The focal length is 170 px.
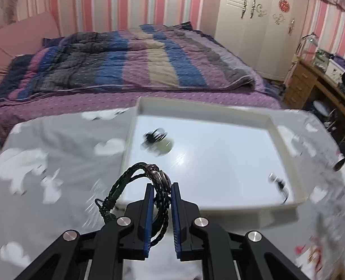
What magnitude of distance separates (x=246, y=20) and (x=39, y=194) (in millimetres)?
2620

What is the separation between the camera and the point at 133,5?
75.75 inches

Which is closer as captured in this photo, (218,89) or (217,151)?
(217,151)

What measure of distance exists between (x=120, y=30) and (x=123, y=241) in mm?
2821

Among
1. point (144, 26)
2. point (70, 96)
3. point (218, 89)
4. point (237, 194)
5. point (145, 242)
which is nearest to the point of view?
point (145, 242)

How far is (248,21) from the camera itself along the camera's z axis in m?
1.80

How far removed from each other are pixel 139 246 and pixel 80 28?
2.92m

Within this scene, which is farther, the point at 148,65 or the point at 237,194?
the point at 148,65

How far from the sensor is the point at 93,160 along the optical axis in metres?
0.28

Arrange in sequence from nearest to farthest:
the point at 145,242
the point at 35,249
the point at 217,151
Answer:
the point at 145,242 < the point at 35,249 < the point at 217,151

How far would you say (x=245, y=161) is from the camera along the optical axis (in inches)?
12.85

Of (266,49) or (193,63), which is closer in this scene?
(193,63)

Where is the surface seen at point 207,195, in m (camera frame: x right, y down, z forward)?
(0.057, 0.088, 0.267)

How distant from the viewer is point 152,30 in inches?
76.81

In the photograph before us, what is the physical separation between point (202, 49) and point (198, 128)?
1.36m

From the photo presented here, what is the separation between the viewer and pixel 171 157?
1.015 feet

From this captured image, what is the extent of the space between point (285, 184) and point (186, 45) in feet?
5.12

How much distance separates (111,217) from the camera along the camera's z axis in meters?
0.12

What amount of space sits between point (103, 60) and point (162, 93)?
0.57m

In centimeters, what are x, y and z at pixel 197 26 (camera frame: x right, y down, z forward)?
(42.2, -181.7, 234.3)

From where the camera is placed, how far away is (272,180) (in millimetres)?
301

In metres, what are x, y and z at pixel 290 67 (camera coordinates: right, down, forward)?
(1.974, -1.207, 2.222)

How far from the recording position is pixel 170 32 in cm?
188.2
